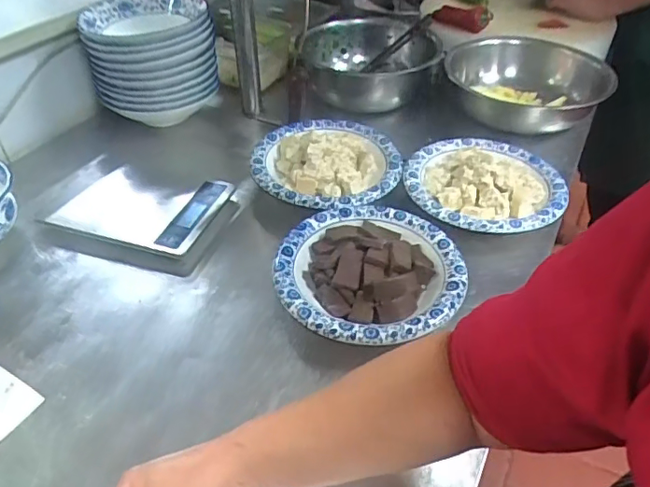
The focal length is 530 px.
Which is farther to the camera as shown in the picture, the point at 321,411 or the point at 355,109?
the point at 355,109

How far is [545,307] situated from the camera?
293mm

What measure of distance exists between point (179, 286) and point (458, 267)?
32.9 centimetres

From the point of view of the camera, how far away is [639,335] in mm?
222

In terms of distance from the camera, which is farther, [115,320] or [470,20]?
[470,20]

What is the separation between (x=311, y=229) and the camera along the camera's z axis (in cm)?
66.0

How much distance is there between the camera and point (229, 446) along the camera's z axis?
1.203 feet

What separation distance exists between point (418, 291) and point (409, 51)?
0.68m

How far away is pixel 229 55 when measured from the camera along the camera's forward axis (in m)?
1.05

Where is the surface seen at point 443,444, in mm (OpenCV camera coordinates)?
(84, 143, 379)

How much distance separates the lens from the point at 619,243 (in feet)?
0.76

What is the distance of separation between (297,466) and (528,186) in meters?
0.52

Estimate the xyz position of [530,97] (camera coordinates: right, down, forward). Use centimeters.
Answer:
(37.9, -26.9, 97.8)

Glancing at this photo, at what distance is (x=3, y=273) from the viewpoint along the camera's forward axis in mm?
660

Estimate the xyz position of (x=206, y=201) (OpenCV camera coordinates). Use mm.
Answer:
(-162, -58, 729)

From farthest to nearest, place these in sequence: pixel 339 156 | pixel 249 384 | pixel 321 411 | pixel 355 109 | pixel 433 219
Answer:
pixel 355 109, pixel 339 156, pixel 433 219, pixel 249 384, pixel 321 411

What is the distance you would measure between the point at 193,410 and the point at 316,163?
0.38m

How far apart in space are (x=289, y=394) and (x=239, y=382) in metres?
0.05

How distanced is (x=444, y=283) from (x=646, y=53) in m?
0.81

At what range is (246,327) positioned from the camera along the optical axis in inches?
23.20

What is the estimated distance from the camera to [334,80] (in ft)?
2.94

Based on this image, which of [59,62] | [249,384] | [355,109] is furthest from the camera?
[355,109]

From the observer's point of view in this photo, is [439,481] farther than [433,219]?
No
